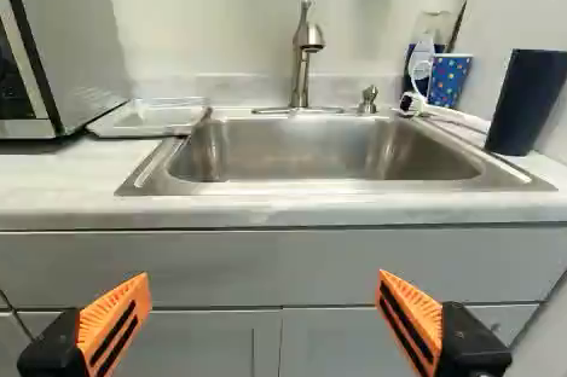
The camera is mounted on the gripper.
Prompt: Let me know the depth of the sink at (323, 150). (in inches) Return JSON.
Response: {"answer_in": 31.9}

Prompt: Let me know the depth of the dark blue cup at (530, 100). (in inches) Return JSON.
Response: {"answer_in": 18.4}

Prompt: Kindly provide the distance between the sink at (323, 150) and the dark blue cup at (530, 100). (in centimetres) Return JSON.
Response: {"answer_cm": 43.5}

